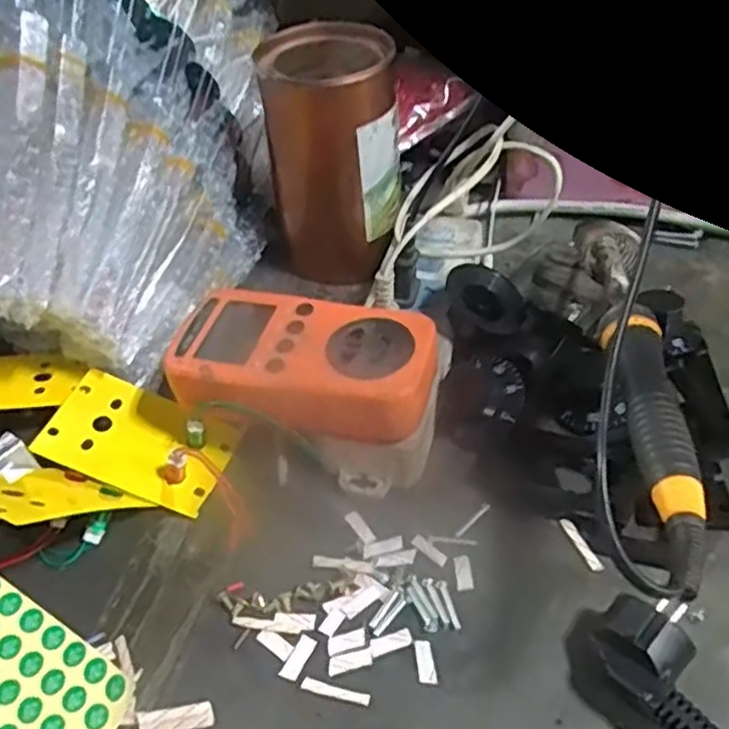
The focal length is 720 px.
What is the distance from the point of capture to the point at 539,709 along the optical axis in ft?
0.942

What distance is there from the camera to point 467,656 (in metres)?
0.305

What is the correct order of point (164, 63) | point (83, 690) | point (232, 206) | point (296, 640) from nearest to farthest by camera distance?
point (83, 690)
point (296, 640)
point (164, 63)
point (232, 206)

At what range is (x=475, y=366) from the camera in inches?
15.49

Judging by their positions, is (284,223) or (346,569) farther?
(284,223)

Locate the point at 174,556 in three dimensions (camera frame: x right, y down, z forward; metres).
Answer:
(-0.093, 0.094, 0.353)

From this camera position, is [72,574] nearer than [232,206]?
Yes

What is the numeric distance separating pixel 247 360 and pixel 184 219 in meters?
0.125

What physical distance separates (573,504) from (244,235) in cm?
28.0

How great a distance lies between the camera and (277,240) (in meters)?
0.506

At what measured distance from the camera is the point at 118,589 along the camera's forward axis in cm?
34.4

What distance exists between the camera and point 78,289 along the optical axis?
375 millimetres

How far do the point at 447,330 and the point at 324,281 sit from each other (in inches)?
4.69

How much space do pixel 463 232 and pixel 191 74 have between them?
19.4cm

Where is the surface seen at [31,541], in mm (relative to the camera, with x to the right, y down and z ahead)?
(-166, 89, 360)

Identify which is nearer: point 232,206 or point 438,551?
point 438,551

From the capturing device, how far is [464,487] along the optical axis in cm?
36.4

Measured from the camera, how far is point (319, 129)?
1.429 feet

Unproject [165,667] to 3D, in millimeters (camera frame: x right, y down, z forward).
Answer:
(-86, 131, 312)

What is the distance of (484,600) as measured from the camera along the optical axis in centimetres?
32.2

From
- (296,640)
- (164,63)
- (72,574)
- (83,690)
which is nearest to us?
(83,690)

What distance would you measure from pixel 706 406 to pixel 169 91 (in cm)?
33.9

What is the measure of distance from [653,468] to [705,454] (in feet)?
0.386
